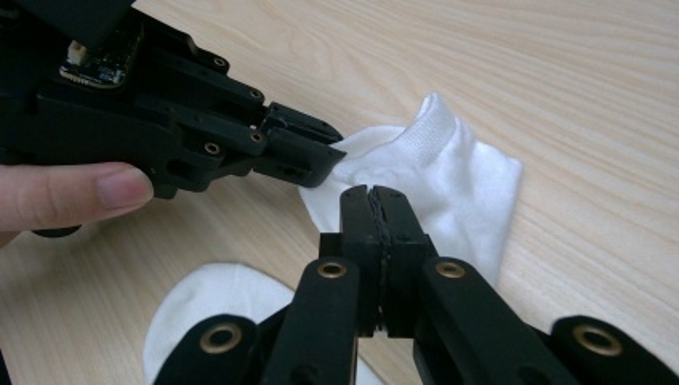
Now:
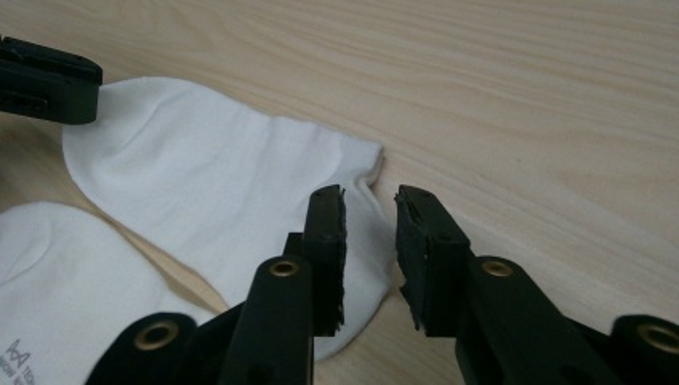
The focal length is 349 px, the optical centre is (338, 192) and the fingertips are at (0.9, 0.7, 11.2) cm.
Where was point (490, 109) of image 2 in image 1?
out of view
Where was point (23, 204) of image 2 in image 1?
[217, 263]
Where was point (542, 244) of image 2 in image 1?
out of view
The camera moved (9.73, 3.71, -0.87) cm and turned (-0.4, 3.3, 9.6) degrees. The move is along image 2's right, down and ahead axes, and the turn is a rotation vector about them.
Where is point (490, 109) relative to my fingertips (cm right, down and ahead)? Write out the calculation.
In image 1: out of view, so can't triangulate
Estimated depth ≈ 15.3 cm
Right of the camera = (x - centre x) · depth / focal length = (490 - 338) · 15.3 / 349 = 6.7 cm
Down from the camera = (y - centre y) · depth / focal length = (109 - 192) · 15.3 / 349 = -3.6 cm
Offset = (right, down, depth) - fingertips = (6.7, -3.6, 15.3) - (0.9, 0.7, 11.2) = (5.8, -4.3, 4.1) cm
Between the fingers? no
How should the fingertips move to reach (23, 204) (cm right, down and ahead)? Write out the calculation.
In image 1: (217, 263)
Lens distortion: small
With the camera's turn undone = (217, 263) rotated by (0.4, -3.3, -9.6) degrees = (208, 283)
Shift in x = 208 - 23 = 185 px
Pixels from centre = 208 - 338 = -130 px
Depth = (focal length · move right - pixels from centre · move ahead) / shift = (349 · 9.73 - (-130) · (-0.87)) / 185 = (3395.77 - 113.1) / 185 = 3282.67 / 185 = 17.7 cm
Right of the camera ≈ -16.2 cm
Down from the camera ≈ 0.6 cm
Offset = (right, down, depth) - fingertips = (-16.2, 0.6, 17.7) - (0.9, 0.7, 11.2) = (-17.1, -0.1, 6.5) cm
Between the fingers? no
